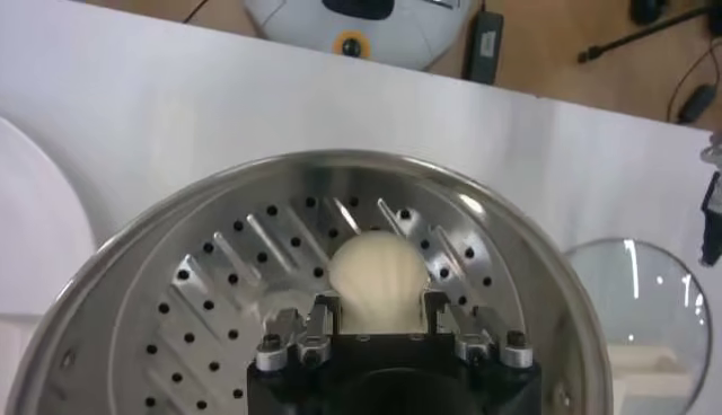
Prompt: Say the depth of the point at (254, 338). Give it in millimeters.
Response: 246 millimeters

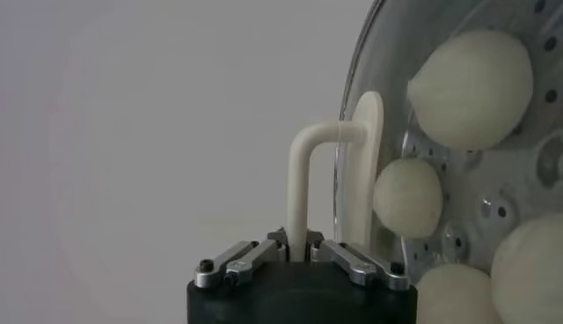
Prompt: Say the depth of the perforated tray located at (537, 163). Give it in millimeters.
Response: 168 millimeters

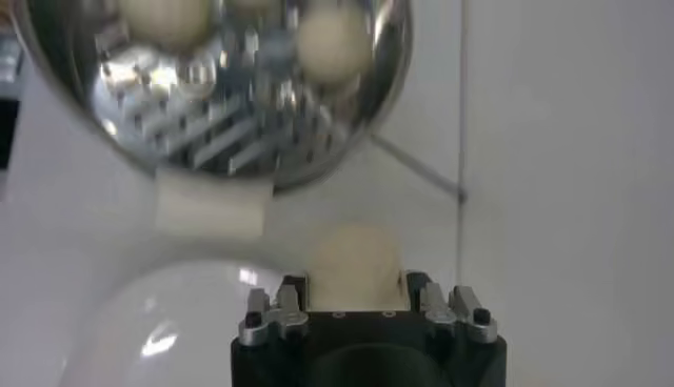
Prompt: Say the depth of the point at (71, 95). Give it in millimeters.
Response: 247 millimeters

